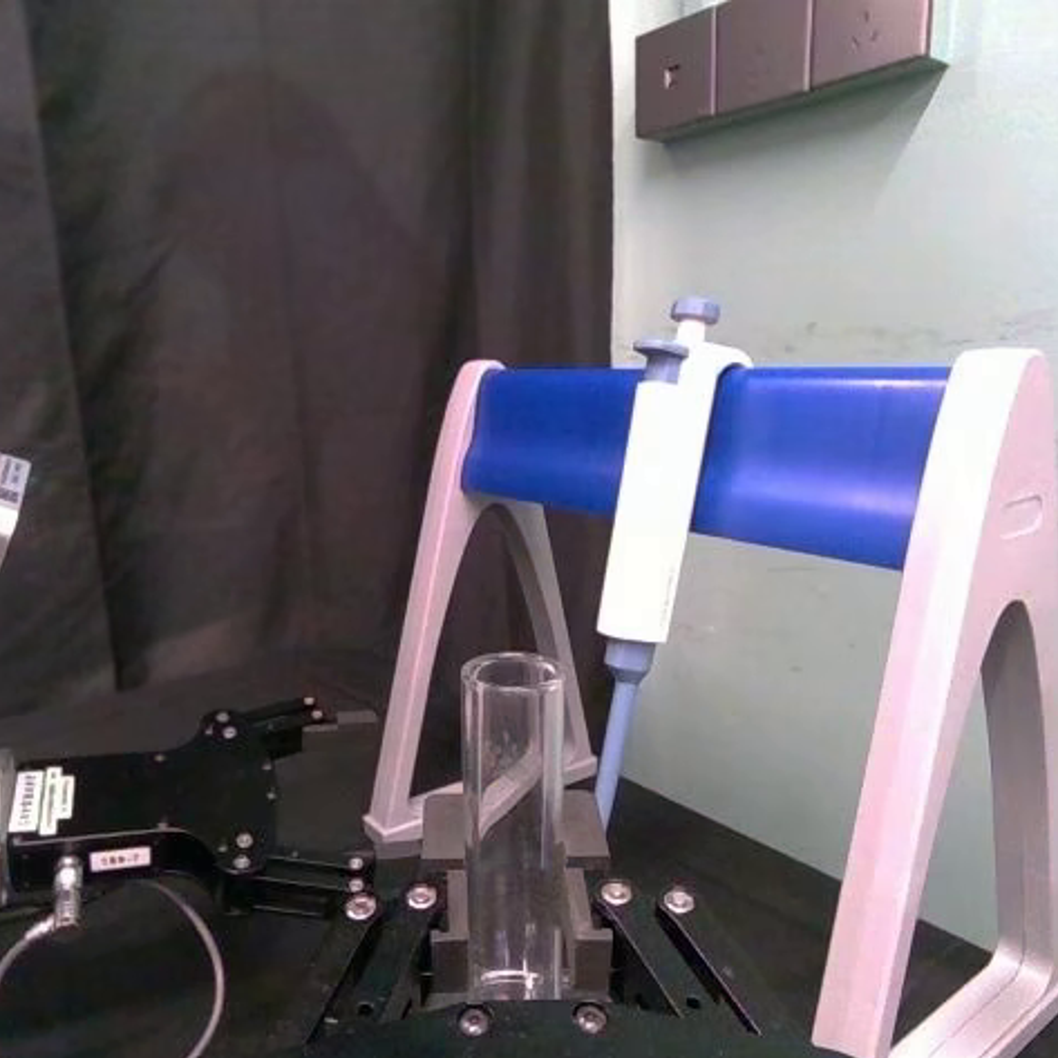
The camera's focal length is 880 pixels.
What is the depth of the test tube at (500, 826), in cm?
14.0
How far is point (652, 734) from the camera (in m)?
0.972
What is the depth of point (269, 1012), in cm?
38.6
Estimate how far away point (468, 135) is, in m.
0.810
